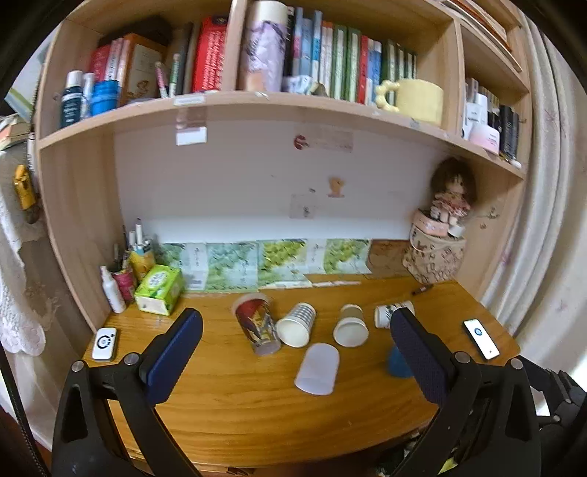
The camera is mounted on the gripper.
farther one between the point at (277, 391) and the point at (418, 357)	the point at (277, 391)
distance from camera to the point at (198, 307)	51 cm
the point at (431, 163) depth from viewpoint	62 cm
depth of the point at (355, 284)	65 cm
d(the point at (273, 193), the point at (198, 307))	35 cm
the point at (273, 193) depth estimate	59 cm
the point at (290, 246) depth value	67 cm
